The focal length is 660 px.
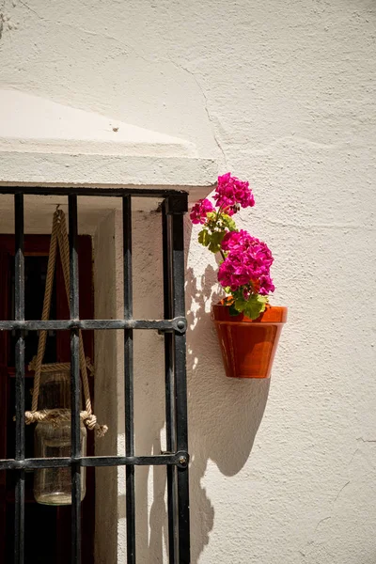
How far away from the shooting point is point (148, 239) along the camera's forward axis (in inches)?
87.5

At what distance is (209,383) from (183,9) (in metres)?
1.30

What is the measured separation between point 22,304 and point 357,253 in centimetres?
117

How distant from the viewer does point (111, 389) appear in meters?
2.21

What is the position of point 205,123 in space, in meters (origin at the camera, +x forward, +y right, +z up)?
(2.27, 0.06, 0.55)

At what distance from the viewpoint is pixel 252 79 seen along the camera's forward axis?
2320 mm

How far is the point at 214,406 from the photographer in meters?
2.20

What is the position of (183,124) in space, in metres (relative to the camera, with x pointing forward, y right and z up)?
(2.26, -0.01, 0.54)

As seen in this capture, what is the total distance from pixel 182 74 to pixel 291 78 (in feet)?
1.30

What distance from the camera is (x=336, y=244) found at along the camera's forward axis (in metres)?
2.32

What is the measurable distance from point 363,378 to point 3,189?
135 cm

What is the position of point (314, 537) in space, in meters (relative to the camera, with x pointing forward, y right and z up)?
(2.20, 0.42, -0.85)

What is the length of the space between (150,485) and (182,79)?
1.37m

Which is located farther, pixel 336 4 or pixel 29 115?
pixel 336 4

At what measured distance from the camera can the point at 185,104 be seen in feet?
7.43

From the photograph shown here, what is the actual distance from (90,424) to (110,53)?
1.25 meters

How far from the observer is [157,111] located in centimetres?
226

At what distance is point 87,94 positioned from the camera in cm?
223

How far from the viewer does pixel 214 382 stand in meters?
2.21
